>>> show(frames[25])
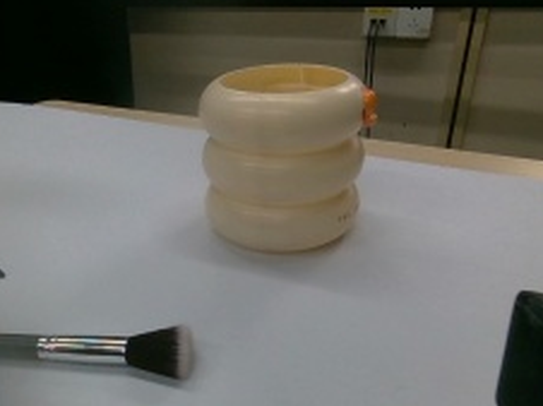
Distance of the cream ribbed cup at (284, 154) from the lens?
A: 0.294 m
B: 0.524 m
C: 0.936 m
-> A: 0.294 m
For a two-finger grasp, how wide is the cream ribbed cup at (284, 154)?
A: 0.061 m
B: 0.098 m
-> B: 0.098 m
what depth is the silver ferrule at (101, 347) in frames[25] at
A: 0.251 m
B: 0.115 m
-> A: 0.251 m
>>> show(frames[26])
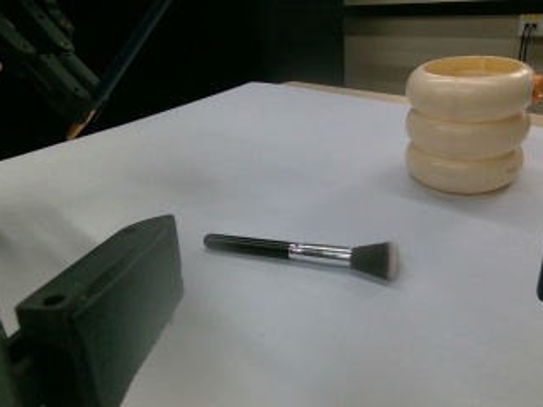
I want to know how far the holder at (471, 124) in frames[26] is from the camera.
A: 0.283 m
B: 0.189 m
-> A: 0.283 m
